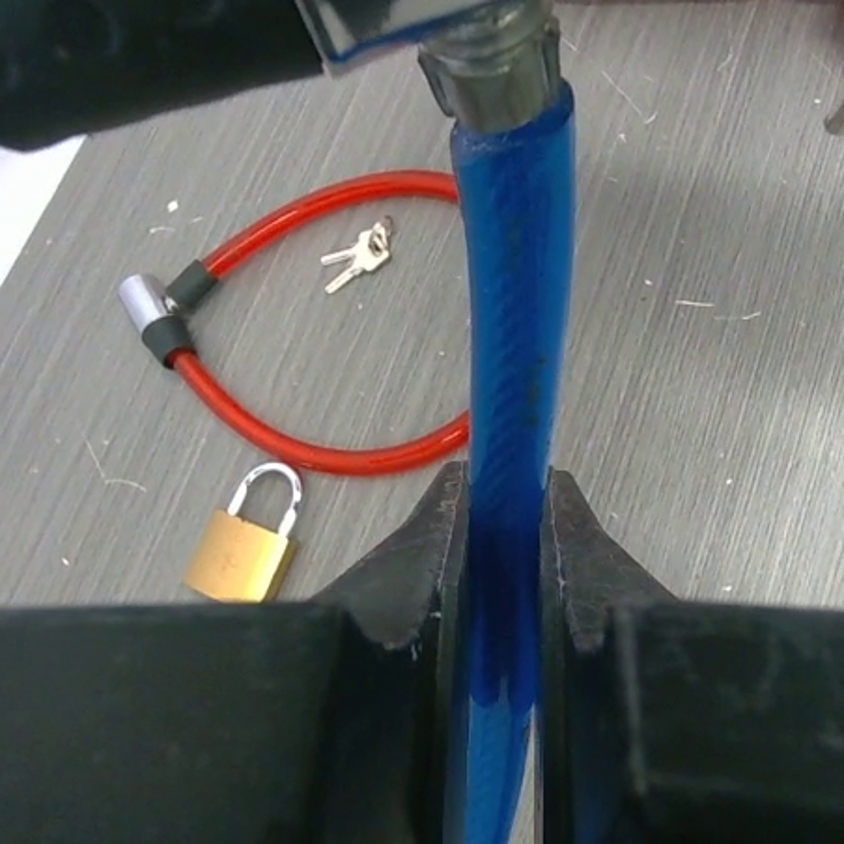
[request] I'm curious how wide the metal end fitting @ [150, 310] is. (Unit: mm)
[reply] 25
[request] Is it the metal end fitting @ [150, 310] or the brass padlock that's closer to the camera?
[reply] brass padlock
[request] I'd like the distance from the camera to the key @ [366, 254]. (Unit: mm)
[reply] 401
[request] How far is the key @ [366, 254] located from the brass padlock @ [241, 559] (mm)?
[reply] 171
